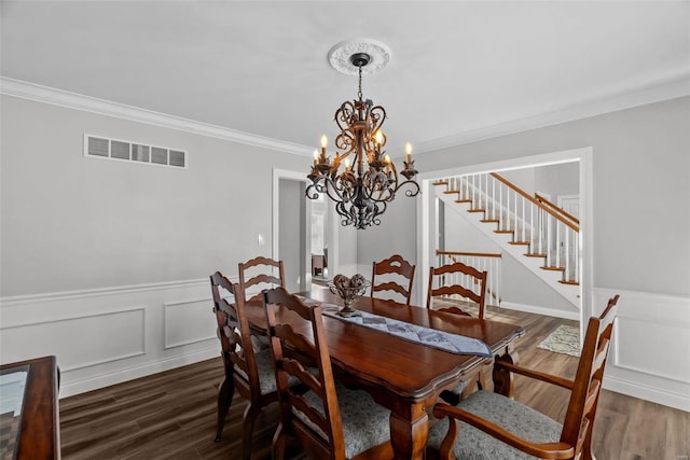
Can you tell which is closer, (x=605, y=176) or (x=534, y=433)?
(x=534, y=433)

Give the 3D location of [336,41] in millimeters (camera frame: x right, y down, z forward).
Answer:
(-48, -1128, 1938)

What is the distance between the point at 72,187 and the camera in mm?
2754

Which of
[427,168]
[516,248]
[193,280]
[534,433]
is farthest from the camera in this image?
[516,248]

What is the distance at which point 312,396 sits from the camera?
1671 mm

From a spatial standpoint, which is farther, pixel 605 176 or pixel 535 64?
pixel 605 176

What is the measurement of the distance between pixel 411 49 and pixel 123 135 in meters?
2.67

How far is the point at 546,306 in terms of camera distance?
209 inches

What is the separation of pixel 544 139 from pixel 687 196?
116cm

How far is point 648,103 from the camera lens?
2.66 m

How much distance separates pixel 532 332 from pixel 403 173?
12.0 feet

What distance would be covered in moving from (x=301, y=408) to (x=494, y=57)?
2358 millimetres

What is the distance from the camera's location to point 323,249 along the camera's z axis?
958 centimetres

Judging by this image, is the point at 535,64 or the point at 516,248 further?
the point at 516,248

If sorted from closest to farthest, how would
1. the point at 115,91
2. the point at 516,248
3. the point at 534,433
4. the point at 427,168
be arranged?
1. the point at 534,433
2. the point at 115,91
3. the point at 427,168
4. the point at 516,248

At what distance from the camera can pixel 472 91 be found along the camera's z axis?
2.62 meters

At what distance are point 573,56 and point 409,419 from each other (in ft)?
7.91

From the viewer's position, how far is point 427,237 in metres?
4.27

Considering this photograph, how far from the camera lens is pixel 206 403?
8.48ft

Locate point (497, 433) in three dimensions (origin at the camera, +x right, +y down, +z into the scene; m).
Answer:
(0.54, 0.72, 1.14)

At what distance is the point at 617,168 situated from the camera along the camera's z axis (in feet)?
9.23

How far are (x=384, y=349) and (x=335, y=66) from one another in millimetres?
1805

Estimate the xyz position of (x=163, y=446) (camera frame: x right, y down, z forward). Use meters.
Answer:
(-1.16, 1.38, 2.06)
